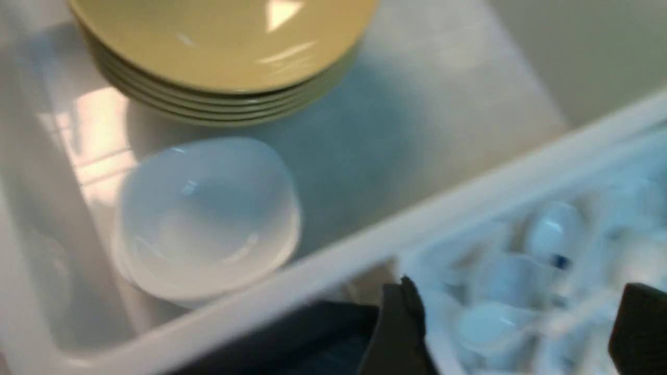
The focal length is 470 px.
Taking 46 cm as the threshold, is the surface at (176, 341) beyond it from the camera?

no

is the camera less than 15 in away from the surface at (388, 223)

yes

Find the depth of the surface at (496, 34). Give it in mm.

That's 538 mm.

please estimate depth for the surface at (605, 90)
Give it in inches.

Approximately 17.7 in.

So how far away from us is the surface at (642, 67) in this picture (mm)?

The depth is 411 mm.

